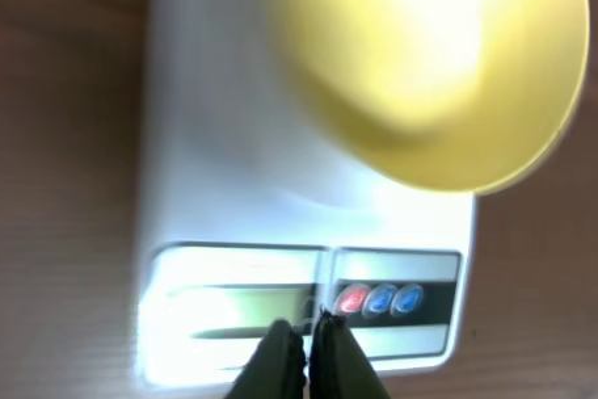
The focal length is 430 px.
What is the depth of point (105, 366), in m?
0.176
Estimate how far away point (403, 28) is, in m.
0.177
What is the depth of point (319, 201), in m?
0.182
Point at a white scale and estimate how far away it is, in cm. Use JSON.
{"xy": [283, 232], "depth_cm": 17.9}
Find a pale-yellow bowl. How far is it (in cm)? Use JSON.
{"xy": [437, 61], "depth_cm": 18.0}
